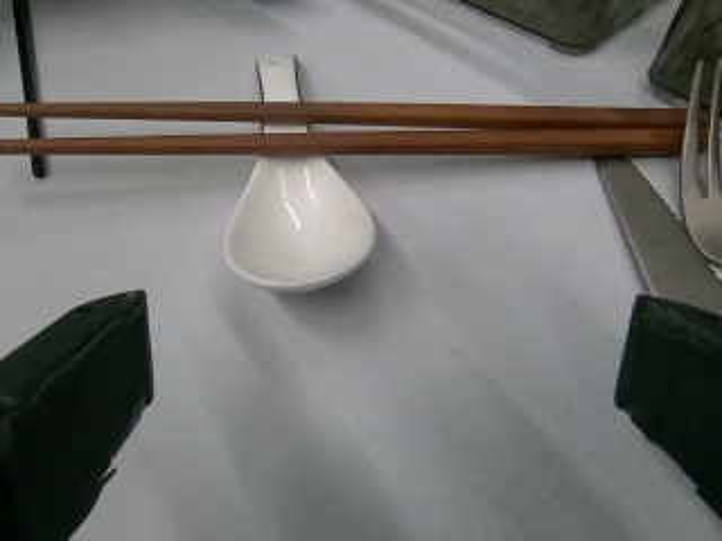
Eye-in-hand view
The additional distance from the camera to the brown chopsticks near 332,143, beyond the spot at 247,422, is 3cm.
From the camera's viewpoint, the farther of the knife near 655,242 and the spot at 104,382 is the knife near 655,242.
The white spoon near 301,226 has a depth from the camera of 14cm.
